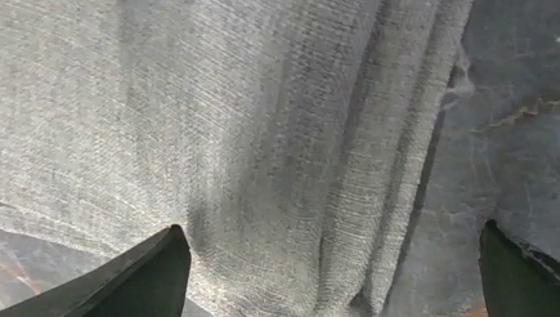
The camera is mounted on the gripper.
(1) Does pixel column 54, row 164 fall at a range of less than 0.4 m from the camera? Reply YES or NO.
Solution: YES.
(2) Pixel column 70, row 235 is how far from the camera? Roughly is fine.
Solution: About 0.19 m.
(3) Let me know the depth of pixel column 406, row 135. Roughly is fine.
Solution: About 0.14 m.
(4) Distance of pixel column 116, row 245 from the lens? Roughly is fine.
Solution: About 0.19 m.
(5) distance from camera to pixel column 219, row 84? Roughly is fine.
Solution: About 0.14 m.
